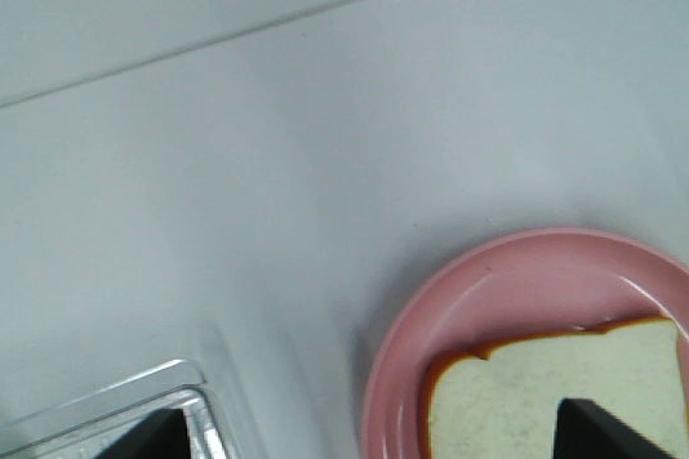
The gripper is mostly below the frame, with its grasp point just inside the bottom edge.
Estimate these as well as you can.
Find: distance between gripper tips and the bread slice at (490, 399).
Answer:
The gap from the gripper tips to the bread slice at (490, 399) is around 7.6 inches.
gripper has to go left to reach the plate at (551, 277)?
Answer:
no
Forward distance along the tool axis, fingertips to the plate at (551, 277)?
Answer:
Depth-wise, along the approach, the plate at (551, 277) lies in front of the fingers by 8.1 inches.
